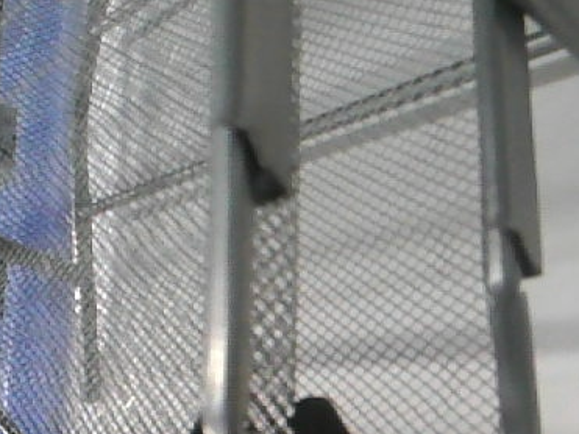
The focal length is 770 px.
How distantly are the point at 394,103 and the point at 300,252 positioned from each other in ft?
0.192

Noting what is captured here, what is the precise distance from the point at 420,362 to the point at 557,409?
4.3 cm

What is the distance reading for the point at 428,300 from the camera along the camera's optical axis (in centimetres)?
22.7

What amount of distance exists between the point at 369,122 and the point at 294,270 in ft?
0.513

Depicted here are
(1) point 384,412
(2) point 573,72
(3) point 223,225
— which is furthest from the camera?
(1) point 384,412

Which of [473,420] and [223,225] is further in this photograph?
[473,420]

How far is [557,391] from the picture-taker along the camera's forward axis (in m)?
0.197

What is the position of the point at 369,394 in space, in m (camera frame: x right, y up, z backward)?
(0.025, -0.056, -0.240)

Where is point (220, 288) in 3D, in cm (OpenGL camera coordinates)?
(-0.8, -0.8, -8.8)

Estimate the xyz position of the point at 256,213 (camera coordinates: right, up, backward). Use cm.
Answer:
(-0.4, 0.0, -9.3)

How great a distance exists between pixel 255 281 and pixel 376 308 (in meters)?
0.152

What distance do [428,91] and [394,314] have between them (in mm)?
68

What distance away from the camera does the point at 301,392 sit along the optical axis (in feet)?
0.850

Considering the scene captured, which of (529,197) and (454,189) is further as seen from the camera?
(454,189)

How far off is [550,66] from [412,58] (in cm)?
4.3

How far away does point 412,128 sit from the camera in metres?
0.239

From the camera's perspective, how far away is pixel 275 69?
0.318 feet

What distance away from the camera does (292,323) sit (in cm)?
10.2

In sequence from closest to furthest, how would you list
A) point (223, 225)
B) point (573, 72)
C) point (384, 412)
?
point (223, 225)
point (573, 72)
point (384, 412)

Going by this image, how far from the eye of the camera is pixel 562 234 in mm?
204

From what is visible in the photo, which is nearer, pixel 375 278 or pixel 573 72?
pixel 573 72

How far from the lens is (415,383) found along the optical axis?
0.229 meters

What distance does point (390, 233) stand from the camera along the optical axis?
0.783ft
